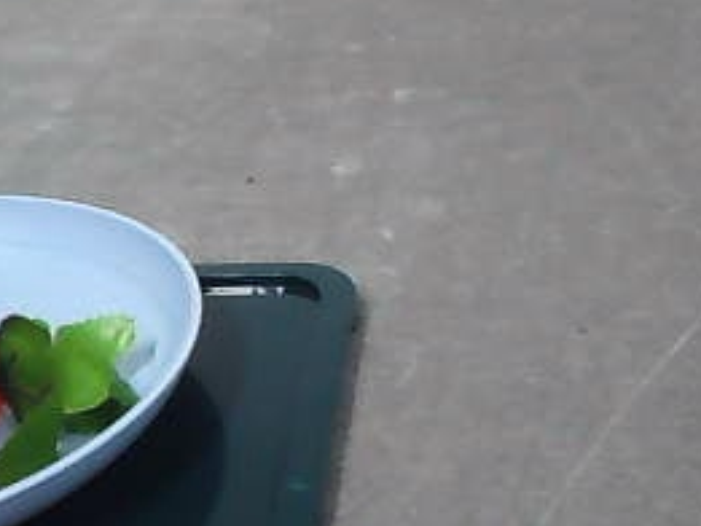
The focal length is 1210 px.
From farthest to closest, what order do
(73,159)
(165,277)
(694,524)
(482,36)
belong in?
(482,36)
(73,159)
(165,277)
(694,524)

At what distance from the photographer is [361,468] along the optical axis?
1.111 feet

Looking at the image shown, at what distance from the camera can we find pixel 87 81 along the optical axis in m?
0.628

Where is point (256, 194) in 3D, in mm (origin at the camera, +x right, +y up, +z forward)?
(-39, 28, 499)

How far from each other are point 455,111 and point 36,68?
0.766 ft

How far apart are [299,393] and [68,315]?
3.37 inches

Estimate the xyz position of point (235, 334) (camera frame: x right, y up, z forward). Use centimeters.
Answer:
(-3.8, -2.3, 39.7)

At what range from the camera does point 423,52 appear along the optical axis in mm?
635

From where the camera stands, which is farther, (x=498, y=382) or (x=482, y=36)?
(x=482, y=36)

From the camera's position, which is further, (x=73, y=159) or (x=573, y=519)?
(x=73, y=159)

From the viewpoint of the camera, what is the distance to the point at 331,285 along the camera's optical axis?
415 mm

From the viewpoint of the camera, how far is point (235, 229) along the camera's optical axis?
474mm

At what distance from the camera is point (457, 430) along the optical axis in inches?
13.84

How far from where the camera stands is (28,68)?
65.0cm

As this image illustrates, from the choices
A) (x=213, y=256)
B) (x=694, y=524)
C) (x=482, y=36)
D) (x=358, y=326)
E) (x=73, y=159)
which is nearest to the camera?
(x=694, y=524)

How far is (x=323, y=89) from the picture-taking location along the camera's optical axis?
0.600 m

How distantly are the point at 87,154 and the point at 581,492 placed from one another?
1.005ft

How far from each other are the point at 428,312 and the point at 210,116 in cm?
20.9

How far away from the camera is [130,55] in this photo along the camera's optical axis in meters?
0.662

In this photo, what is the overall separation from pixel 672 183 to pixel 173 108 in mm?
241

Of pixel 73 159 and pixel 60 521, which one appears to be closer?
pixel 60 521

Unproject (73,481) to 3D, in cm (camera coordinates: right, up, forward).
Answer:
(-7.0, -5.5, 30.1)
